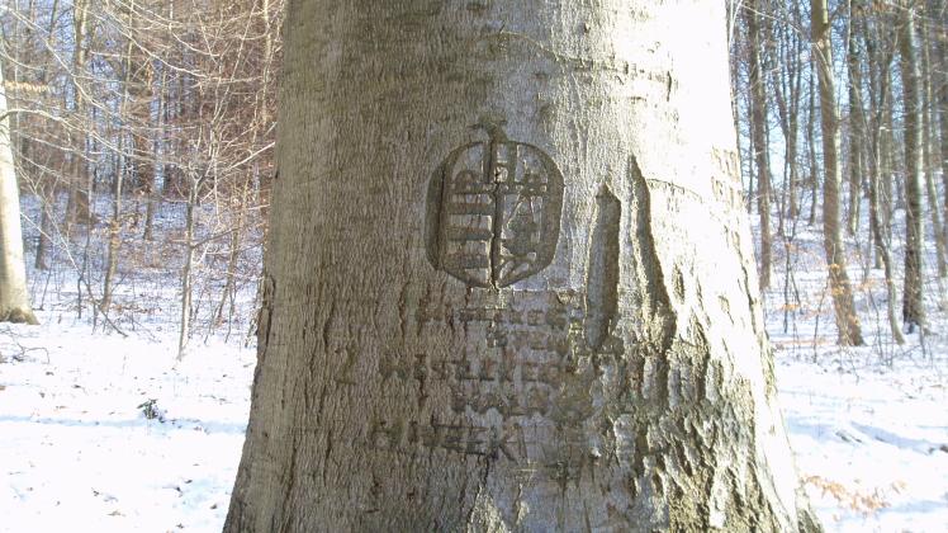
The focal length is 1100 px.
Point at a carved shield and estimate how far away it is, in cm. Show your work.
Position in the image: (494, 212)
Edge pixels: (468, 283), (520, 142)
Size in the image = √((520 - 468)² + (283 - 142)²) = 150 px
True size ≈ 24.0 cm
Depth = focal length · true size / size in the image = 1100 · 24.0 / 150 = 176.0 cm
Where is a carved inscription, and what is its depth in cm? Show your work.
Position in the image: (508, 383)
Edge pixels: (371, 424), (620, 358)
Size in the image = √((620 - 371)² + (424 - 358)²) = 258 px
True size ≈ 40.9 cm
Depth = focal length · true size / size in the image = 1100 · 40.9 / 258 = 174.4 cm
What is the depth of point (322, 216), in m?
1.811
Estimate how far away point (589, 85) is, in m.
1.783
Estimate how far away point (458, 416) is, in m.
1.754
